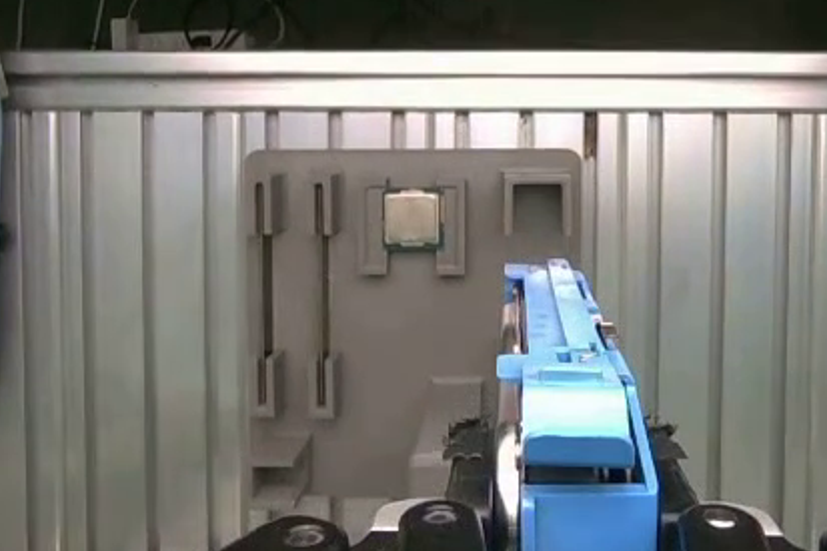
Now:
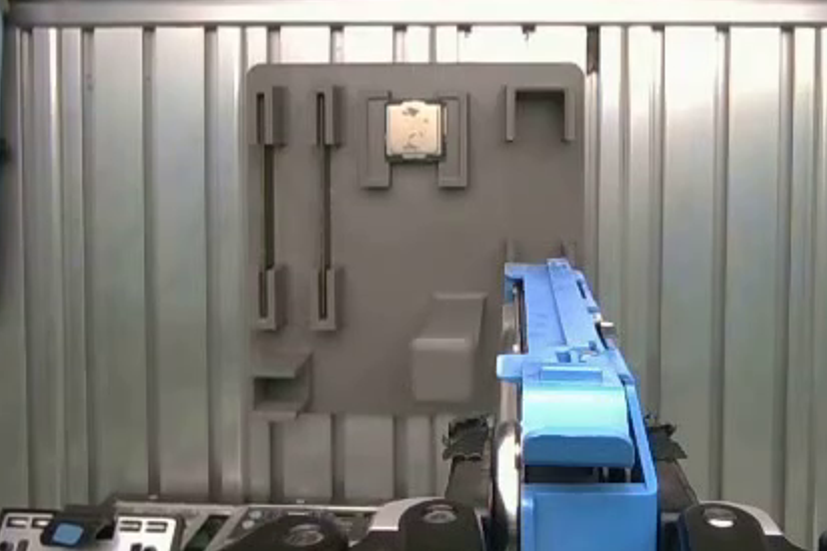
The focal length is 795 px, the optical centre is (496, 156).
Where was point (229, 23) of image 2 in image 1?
[227, 107]
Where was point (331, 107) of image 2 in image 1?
[329, 196]
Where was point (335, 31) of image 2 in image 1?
[333, 116]
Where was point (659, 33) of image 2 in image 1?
[657, 119]
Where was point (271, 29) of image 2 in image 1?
[269, 113]
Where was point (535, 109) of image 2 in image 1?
[533, 201]
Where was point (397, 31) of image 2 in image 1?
[395, 116]
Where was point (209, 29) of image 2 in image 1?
[207, 113]
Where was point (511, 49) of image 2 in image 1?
[509, 135]
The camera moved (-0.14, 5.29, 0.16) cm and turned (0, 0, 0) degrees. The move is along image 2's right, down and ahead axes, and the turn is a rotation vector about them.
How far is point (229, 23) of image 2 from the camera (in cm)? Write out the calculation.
Same point in image 1: (227, 107)
Lens distortion: small
Without the rotation = (227, 107) rotated by (0, 0, 0) degrees = (227, 107)
Shift in y = 107 - 23 = 84 px
Pixels from centre = 107 - 156 = -49 px
Depth = (focal length * move down - pixels from centre * move ahead) / shift = (795 * 5.29 - (-49) * 0.16) / 84 = (4205.55 - (-7.84)) / 84 = 4213.39 / 84 = 50.2 cm
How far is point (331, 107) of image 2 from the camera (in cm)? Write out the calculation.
Same point in image 1: (329, 196)
Lens distortion: small
Without the rotation = (329, 196) rotated by (0, 0, 0) degrees = (329, 196)
Shift in y = 196 - 107 = 89 px
Pixels from centre = 196 - 156 = 40 px
Depth = (focal length * move down - pixels from centre * move ahead) / shift = (795 * 5.29 - 40 * 0.16) / 89 = (4205.55 - 6.4) / 89 = 4199.15 / 89 = 47.2 cm
